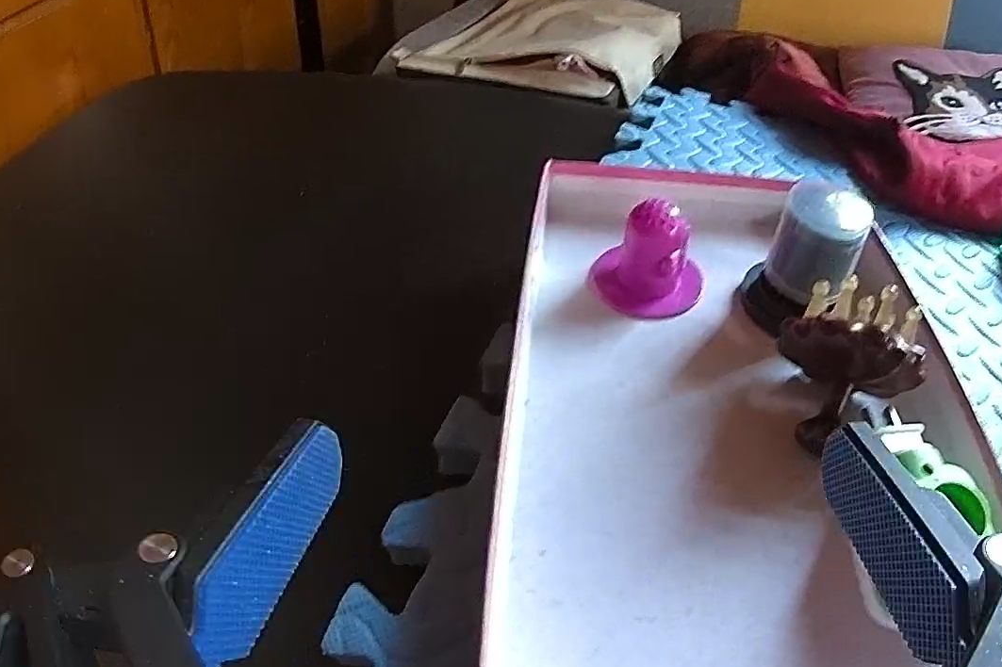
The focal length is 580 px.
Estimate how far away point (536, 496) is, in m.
0.194
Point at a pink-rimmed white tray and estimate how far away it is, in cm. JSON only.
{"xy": [661, 585], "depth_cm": 16.8}
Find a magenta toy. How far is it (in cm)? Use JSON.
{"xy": [648, 263], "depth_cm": 27.0}
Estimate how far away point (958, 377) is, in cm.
20.8
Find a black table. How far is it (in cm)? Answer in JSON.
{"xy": [208, 272], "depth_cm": 30.5}
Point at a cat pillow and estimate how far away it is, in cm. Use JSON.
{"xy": [972, 98], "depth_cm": 67.1}
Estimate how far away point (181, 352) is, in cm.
25.2
